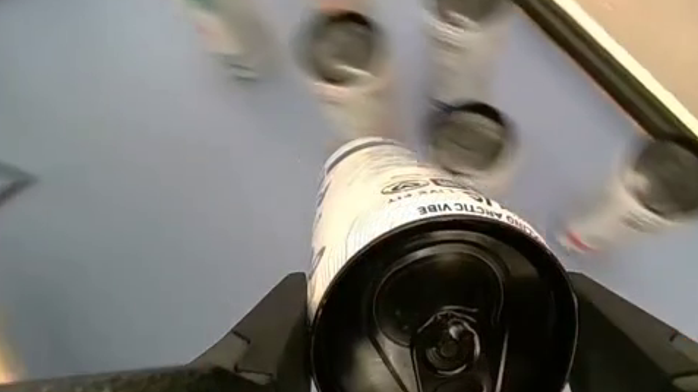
The width of the placed can near (662, 187) is 1.6 inches.
End to end, the placed can near (662, 187) spans about 3.4 inches.
Relative to the camera, the placed can near (662, 187) sits at a depth of 10.8 inches.
The camera's distance to the canned beverage near (467, 12) comes out to 11.8 inches.
